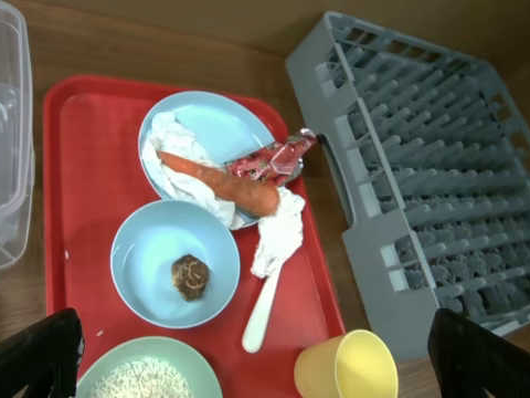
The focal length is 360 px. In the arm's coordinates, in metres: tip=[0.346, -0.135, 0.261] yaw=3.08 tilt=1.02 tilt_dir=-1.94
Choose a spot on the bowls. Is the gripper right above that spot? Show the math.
Bowls: pixel (148, 283)
Going straight down, the gripper lands at: (119, 370)
Offset right in the image ≈ 0.013 m
Offset up in the image ≈ 0.077 m
Image right, in the arm's axes = (cos(yaw), sin(yaw)) = (cos(3.08), sin(3.08)) = (-0.998, 0.062)
Image up, in the arm's axes = (-sin(yaw), cos(yaw)) = (-0.062, -0.998)
Move = offset right * image right + offset up * image up = 0.013 * (-0.998, 0.062) + 0.077 * (-0.062, -0.998) = (-0.018, -0.076) m
Goal = tip + move = (0.346, -0.135) + (-0.018, -0.076) = (0.328, -0.211) m
Length of the move = sqrt((-0.018)^2 + (-0.076)^2) = 0.078 m
Lined up (within 0.02 m)? 0.078 >= 0.02, so no
